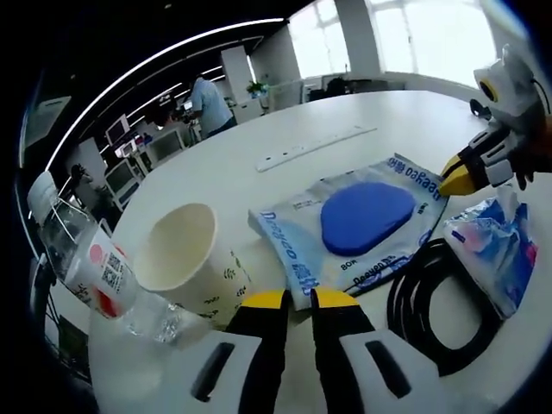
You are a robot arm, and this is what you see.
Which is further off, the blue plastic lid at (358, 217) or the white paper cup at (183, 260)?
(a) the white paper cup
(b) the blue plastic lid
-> b
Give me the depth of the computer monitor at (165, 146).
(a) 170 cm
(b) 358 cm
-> a
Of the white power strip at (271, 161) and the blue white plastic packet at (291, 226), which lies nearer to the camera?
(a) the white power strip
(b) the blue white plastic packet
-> b
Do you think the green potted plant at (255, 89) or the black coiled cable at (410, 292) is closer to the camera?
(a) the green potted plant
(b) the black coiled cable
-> b
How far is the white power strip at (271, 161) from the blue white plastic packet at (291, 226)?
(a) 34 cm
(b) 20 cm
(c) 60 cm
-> b
